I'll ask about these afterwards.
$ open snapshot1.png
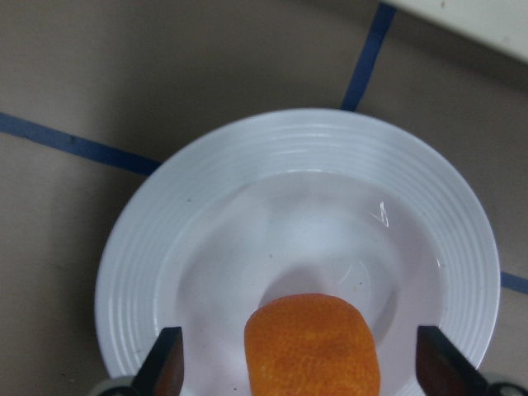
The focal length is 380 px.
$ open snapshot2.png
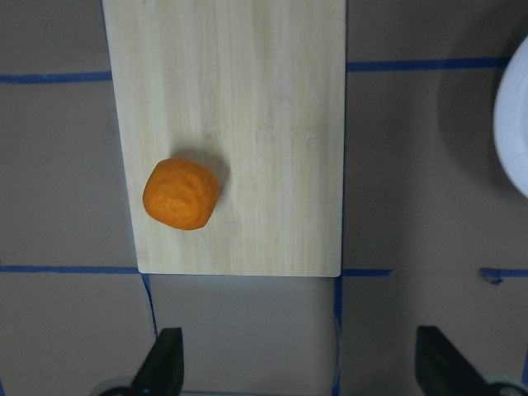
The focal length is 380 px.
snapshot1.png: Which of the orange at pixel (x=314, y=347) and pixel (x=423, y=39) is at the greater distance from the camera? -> Pixel (x=423, y=39) is deeper.
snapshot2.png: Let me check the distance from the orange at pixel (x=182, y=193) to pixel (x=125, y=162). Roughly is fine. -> Roughly 4 in.
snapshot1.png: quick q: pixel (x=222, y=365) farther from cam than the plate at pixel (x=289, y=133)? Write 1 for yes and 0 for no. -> 1
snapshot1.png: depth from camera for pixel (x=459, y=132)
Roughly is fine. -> Roughly 9 in from the viewpoint.
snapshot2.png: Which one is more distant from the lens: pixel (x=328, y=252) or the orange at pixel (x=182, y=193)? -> That's pixel (x=328, y=252).
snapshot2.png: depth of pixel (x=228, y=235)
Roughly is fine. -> Roughly 18 in from the viewpoint.
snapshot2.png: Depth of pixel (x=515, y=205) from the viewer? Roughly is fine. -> The depth is 17 in.
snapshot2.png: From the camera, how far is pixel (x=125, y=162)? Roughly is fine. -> About 17 in from the camera.
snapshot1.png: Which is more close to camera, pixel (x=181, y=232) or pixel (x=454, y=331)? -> Should be pixel (x=181, y=232).
